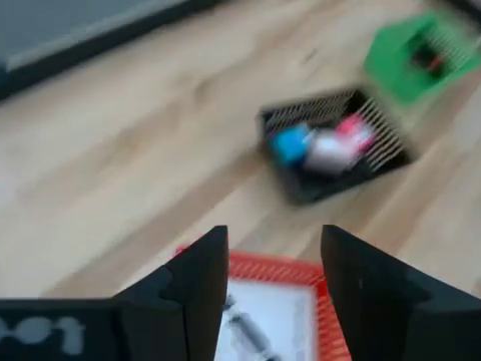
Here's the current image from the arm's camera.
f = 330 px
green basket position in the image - <417, 54>
